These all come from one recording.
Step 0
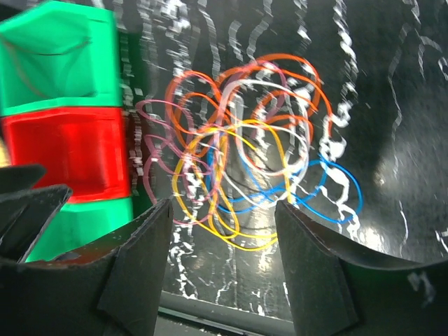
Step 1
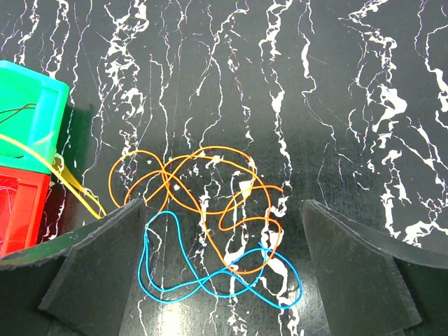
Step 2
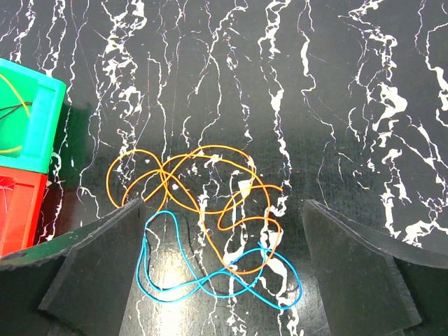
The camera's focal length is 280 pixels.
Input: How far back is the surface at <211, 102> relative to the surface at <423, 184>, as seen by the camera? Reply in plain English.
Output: It's 2.5 inches deeper.
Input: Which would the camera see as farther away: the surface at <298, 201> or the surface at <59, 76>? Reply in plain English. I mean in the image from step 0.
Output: The farther one is the surface at <59, 76>.
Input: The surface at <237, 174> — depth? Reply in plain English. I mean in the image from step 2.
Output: The surface at <237, 174> sits about 12.1 inches away.
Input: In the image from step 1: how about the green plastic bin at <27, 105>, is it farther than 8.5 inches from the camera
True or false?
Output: true
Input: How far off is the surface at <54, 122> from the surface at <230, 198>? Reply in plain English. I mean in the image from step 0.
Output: About 11.8 inches.
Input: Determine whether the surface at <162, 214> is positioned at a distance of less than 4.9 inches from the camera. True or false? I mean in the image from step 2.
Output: false
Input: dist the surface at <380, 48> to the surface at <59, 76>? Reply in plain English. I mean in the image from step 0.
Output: They're about 17.9 inches apart.
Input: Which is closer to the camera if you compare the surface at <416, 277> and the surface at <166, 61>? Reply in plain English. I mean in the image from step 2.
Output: The surface at <416, 277> is the nearer one.
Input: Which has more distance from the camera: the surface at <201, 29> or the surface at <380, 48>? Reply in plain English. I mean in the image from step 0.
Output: The surface at <201, 29> lies farther out.
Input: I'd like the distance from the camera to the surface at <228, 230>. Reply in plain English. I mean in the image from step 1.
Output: Somewhere near 11.6 inches.
